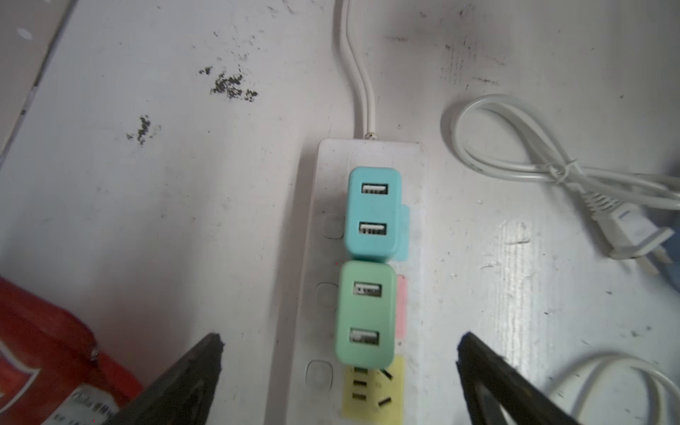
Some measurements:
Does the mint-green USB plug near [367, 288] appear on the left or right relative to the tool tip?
right
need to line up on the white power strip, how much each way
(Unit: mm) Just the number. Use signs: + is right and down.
(-11, +56)
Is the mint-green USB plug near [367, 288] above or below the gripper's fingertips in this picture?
above
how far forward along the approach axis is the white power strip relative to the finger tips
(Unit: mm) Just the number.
24
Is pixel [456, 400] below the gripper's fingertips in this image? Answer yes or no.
yes
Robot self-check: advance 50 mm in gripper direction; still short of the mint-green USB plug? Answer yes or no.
no
